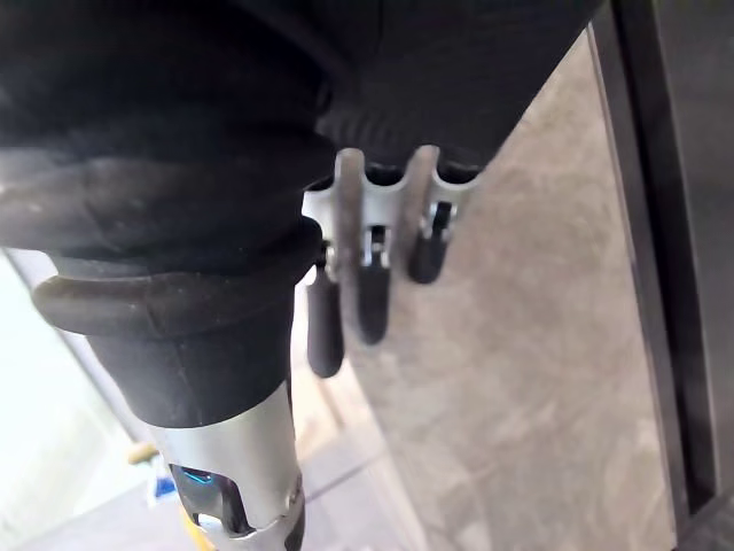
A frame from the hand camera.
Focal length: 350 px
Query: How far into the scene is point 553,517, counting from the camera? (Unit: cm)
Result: 22.4 centimeters
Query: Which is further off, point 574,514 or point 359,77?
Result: point 574,514
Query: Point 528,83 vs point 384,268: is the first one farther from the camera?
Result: no
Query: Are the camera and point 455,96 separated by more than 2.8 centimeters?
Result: yes
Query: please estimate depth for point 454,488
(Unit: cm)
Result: 19.6 centimeters
